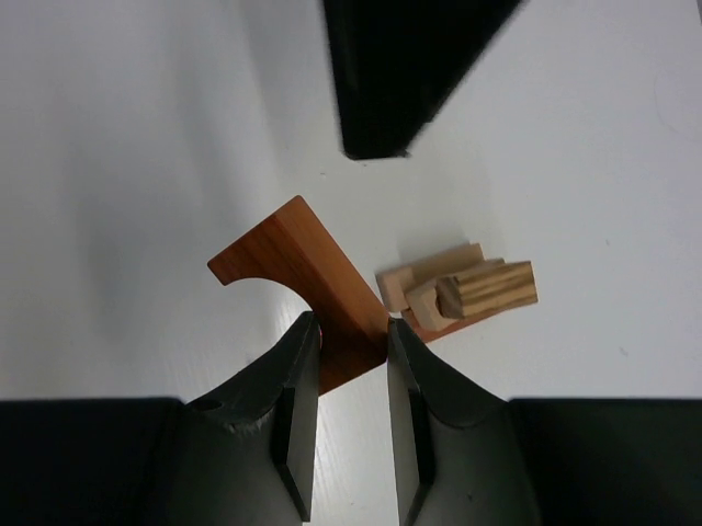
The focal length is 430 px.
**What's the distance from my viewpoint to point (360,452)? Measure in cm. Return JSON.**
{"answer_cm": 32.6}

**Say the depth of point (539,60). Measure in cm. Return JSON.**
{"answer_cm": 39.7}

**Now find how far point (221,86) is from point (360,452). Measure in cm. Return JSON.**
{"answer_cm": 28.9}

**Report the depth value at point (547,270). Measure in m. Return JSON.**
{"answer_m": 0.387}

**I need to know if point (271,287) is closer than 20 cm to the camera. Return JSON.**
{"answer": false}

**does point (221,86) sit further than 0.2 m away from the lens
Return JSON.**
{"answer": true}

